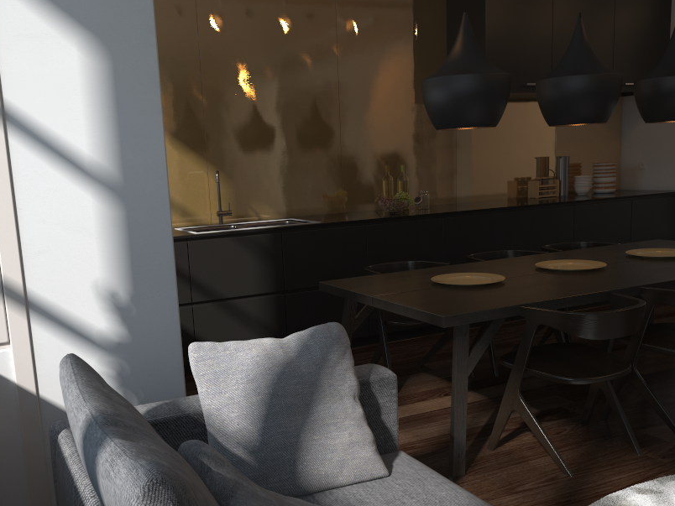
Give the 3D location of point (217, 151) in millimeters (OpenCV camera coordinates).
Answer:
(-848, -716, 5283)

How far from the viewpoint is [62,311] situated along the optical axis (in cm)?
216

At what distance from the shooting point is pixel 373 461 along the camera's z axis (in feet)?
6.50

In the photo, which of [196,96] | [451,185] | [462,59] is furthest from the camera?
[451,185]

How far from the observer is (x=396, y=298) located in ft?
10.9

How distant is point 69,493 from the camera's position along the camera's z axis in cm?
158

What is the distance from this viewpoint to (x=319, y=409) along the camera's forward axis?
77.0 inches

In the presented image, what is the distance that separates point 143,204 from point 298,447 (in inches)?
35.0

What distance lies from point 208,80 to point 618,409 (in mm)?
3430

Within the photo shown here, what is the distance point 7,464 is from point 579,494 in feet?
6.72

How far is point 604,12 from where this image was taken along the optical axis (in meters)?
6.22

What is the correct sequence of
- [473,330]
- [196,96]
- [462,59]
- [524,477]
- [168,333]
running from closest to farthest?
[168,333] → [524,477] → [462,59] → [196,96] → [473,330]

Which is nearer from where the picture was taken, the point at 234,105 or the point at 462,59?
the point at 462,59

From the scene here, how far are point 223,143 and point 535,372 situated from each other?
9.93ft

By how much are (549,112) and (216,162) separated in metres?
2.41

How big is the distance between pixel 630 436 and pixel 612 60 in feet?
13.1

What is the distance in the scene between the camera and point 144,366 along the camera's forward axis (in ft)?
7.50

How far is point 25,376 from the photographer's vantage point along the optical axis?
211 centimetres

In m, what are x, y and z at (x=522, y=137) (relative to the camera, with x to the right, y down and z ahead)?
(1.59, -0.99, 6.56)

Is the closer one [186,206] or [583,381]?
[583,381]

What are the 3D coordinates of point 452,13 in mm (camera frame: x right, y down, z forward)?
(891, -1870, 6012)

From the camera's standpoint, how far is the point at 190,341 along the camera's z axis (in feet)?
15.0

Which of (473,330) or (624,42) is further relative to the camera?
(624,42)
